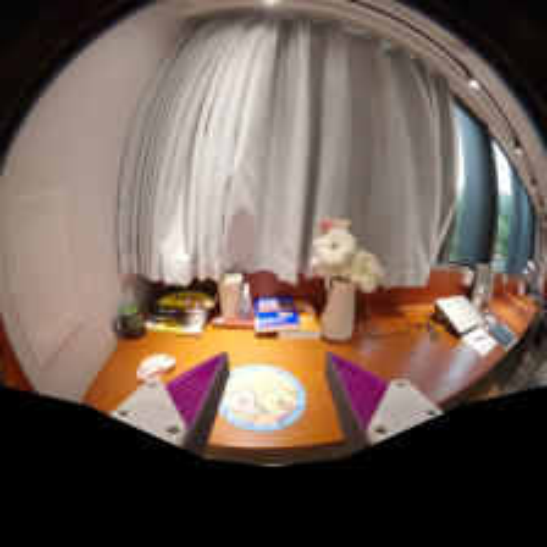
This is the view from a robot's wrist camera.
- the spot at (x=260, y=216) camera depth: 70 cm
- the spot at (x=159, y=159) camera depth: 51 cm
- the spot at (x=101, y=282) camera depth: 49 cm
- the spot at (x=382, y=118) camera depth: 58 cm
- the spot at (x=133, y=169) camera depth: 54 cm
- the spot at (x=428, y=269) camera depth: 74 cm
